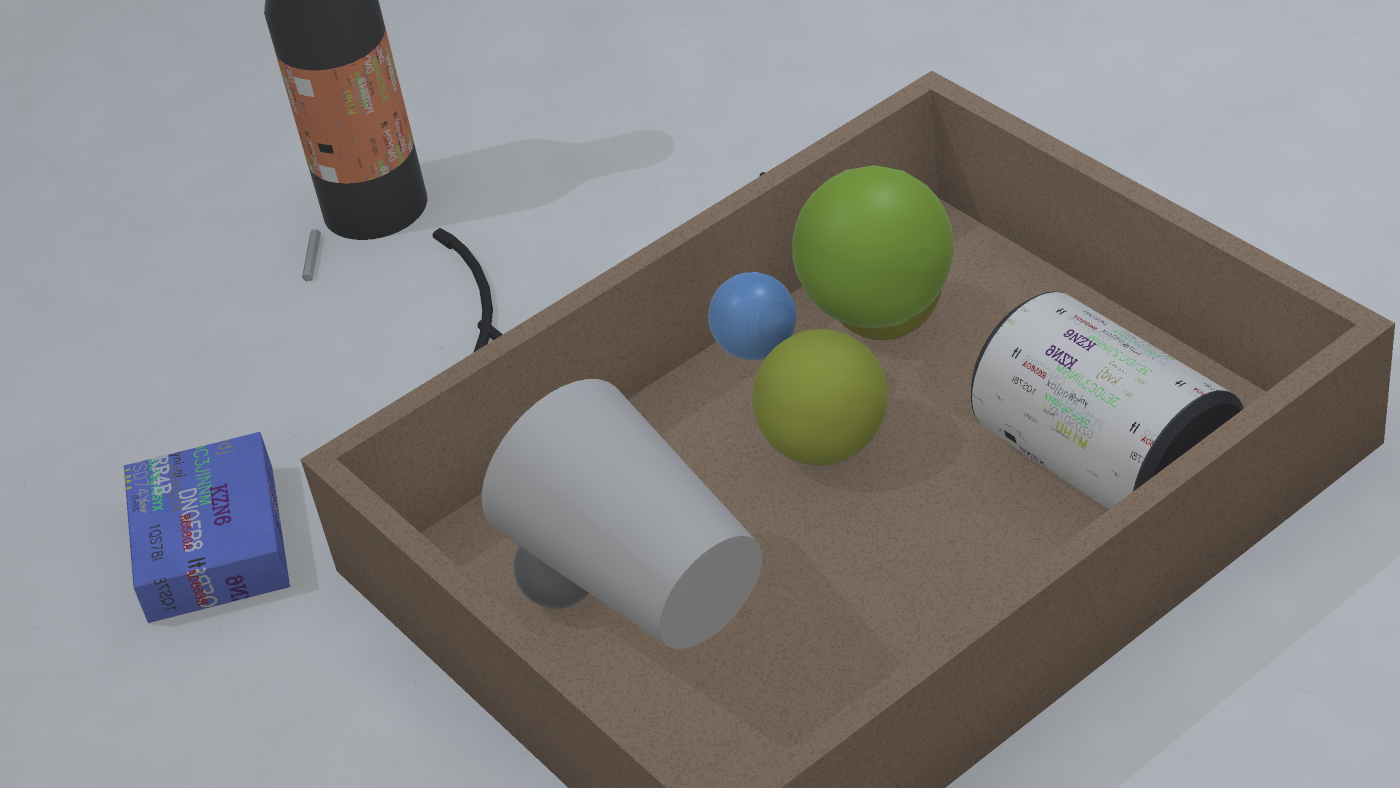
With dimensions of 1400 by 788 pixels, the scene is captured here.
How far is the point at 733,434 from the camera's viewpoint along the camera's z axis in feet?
3.91

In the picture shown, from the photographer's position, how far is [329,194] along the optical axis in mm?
1333

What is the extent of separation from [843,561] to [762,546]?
40mm

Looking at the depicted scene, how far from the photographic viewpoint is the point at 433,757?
1.07m

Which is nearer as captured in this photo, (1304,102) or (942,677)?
(942,677)

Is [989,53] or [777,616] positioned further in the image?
[989,53]

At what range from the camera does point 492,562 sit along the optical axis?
1146 mm

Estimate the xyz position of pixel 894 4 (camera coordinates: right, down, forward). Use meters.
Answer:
(0.117, -0.234, 1.455)

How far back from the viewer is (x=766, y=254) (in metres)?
1.24

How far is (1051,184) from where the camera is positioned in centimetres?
121.9

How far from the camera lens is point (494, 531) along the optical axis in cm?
116.1

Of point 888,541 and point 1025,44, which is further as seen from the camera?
point 1025,44

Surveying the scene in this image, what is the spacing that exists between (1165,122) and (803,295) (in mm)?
239

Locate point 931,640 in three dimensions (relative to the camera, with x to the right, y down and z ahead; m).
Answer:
(0.103, 0.110, 1.077)

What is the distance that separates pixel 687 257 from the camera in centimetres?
119.8

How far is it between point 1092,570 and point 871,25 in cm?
52.3

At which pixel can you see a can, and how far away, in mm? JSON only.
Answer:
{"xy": [1091, 397], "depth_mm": 1081}

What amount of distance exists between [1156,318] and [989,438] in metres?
0.11
